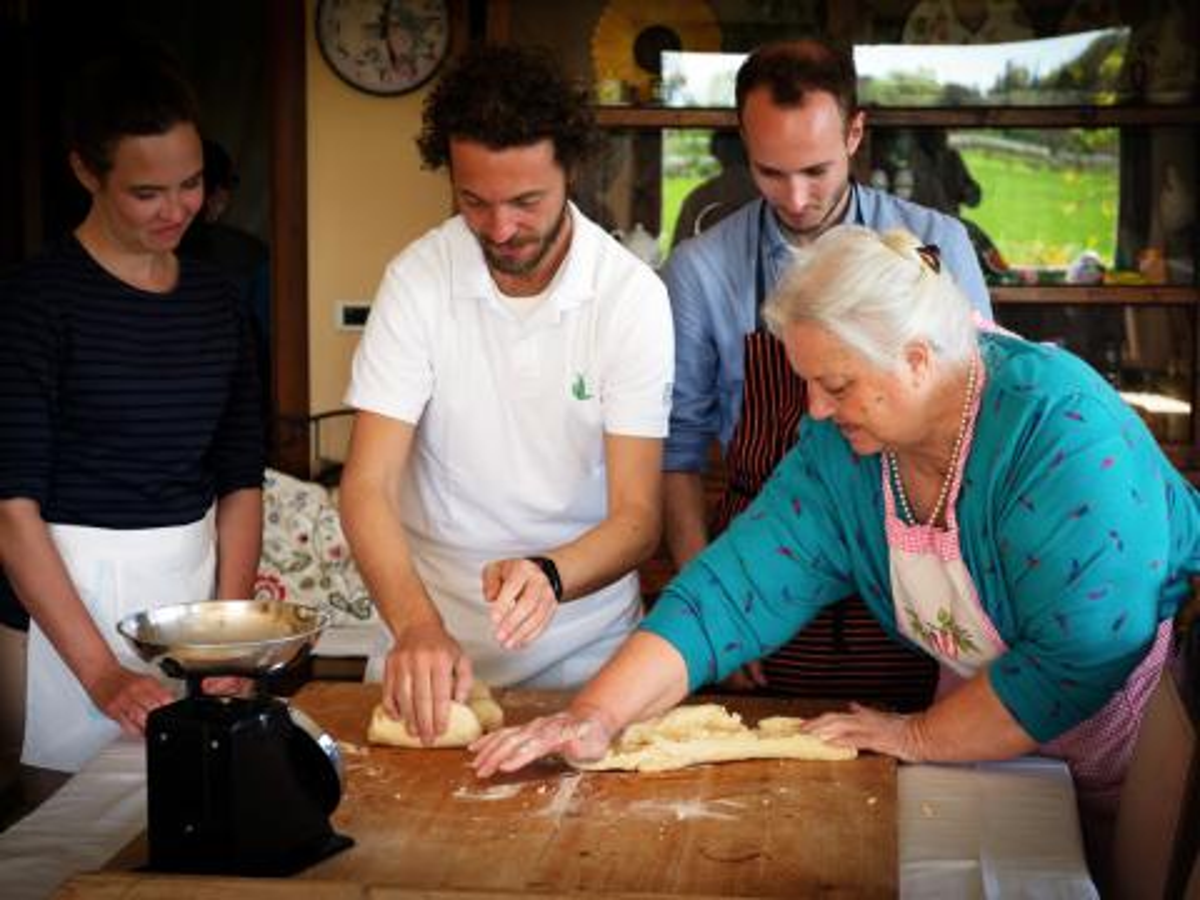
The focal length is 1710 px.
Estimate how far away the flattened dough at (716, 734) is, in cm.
204.9
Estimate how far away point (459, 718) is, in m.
2.08
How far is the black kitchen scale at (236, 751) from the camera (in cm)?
162.7
